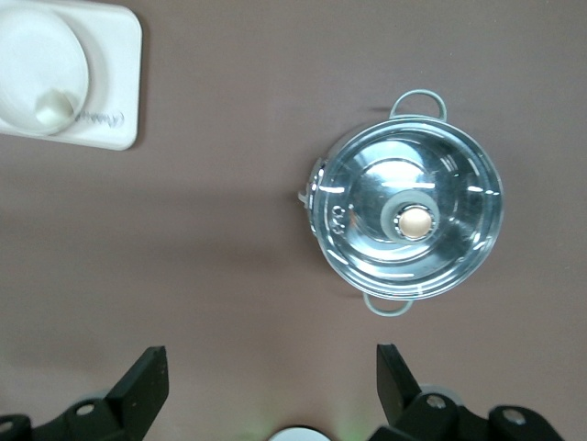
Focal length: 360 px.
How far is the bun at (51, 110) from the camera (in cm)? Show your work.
Actual size ≈ 5.9 cm
Edges: (40, 120), (67, 97)
Size in the image = √((67 − 40)² + (120 − 97)²) = 35 px
Distance from the camera = focal length × actual size / size in the image = 360 × 5.9 / 35 = 60.7 cm
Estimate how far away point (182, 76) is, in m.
0.575
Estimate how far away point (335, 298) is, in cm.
63.4
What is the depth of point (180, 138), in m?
0.596
